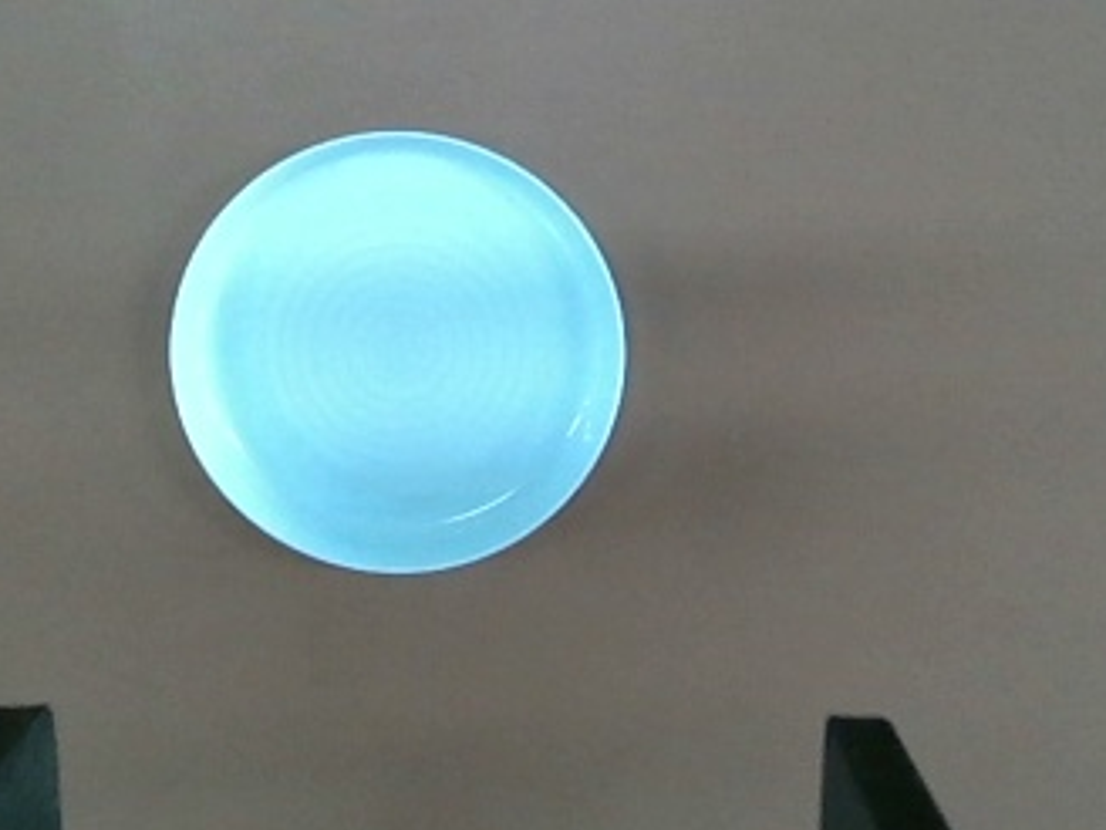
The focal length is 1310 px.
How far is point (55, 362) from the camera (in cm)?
54.1
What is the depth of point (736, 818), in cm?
59.5
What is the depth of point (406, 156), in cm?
52.8
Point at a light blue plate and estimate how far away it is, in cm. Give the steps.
Location: (399, 335)
Edges: (170, 352), (622, 352)
Size in the image = 622 - 170 = 452 px
Real size ≈ 18.4 cm
Depth = focal length · real size / size in the image = 1310 · 18.4 / 452 = 53.3 cm
